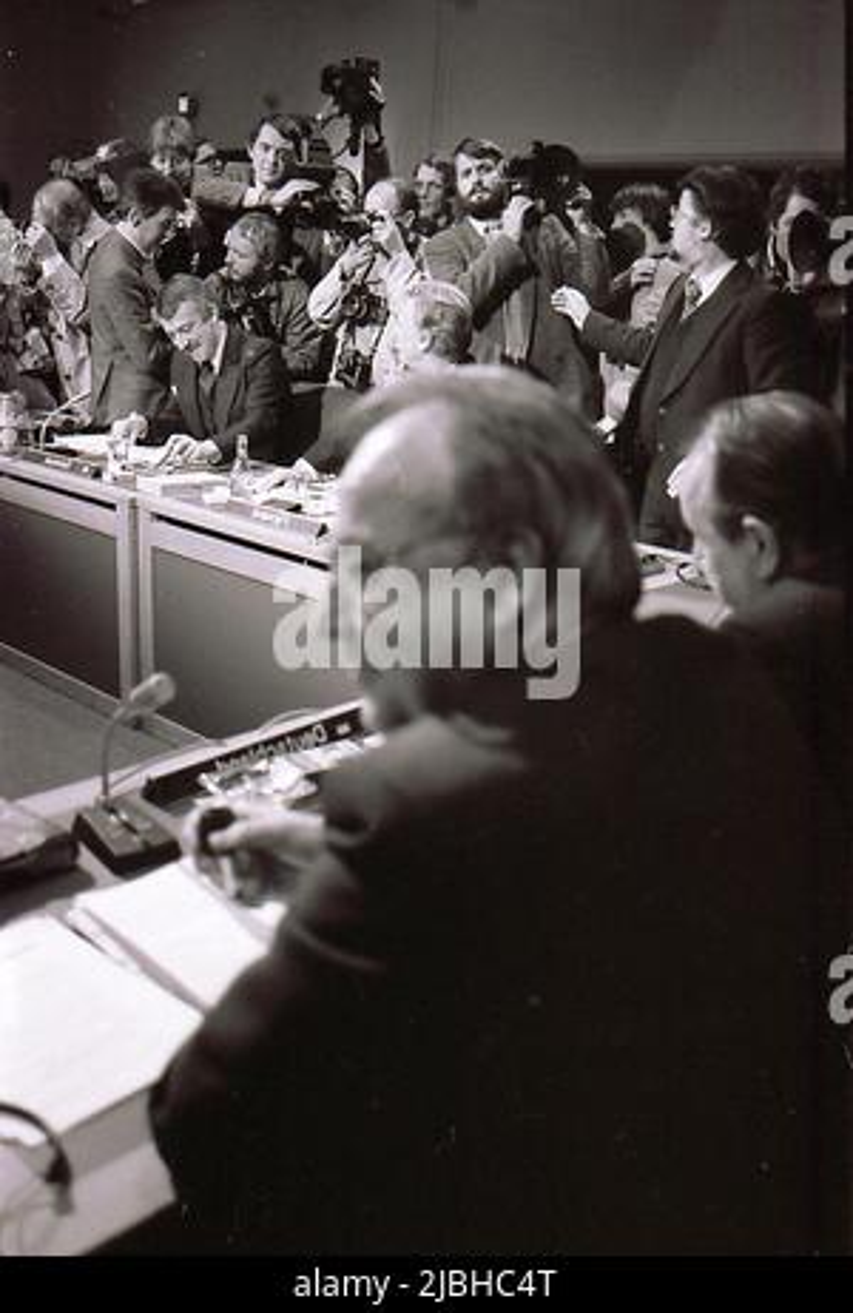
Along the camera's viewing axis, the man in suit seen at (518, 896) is 172 cm out.
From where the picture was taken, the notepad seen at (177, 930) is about 206 cm away.
